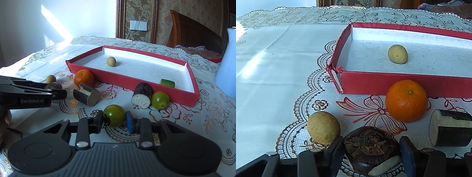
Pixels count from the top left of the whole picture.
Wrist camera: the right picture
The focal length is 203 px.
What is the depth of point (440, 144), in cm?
16.7
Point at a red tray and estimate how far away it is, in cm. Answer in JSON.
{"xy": [428, 84], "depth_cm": 22.3}
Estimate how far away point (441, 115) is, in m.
0.168
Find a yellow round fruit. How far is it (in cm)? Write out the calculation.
Position in the image: (323, 127)
Edges: (311, 138), (334, 116)
Size in the image = sqrt((334 - 311)^2 + (138 - 116)^2) = 32 px
Real size: about 2.8 cm
Distance from the camera = focal length * real size / size in the image = 203 * 2.8 / 32 = 17.8 cm
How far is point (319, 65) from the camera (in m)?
0.292
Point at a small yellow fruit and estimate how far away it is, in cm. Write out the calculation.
Position in the image: (397, 54)
Edges: (387, 54), (407, 54)
Size in the image = 407 - 387 = 20 px
Real size: about 3.0 cm
Distance from the camera = focal length * real size / size in the image = 203 * 3.0 / 20 = 30.4 cm
